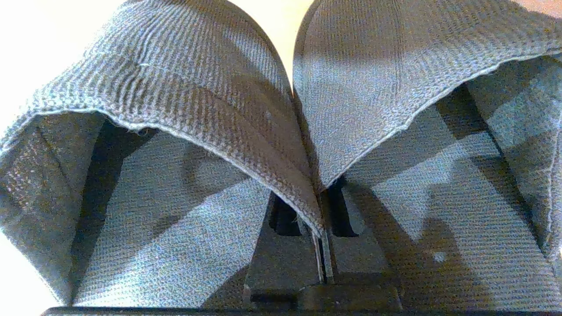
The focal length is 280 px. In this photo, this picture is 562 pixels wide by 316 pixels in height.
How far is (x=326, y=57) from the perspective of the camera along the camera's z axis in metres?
0.13

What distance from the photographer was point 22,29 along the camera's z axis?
1.050 ft

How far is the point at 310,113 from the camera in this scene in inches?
5.02

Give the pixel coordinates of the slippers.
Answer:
[281, 145]

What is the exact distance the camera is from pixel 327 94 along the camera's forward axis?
0.12 metres

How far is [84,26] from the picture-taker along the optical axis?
0.30 meters

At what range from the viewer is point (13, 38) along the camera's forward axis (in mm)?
321
